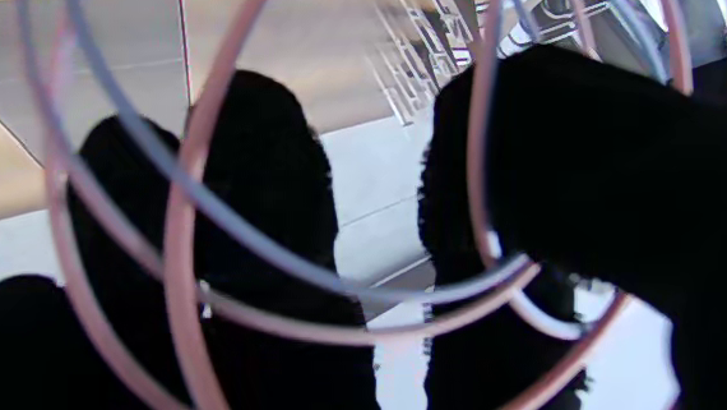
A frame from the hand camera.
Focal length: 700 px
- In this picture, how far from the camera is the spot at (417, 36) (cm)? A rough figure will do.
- about 81 cm
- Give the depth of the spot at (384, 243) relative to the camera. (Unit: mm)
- about 658 mm
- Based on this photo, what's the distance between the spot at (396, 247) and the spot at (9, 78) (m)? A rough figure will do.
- about 0.37 m
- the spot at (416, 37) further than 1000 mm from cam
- no
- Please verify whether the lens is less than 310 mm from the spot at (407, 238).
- no
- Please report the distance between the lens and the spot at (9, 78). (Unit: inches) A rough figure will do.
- about 18 in
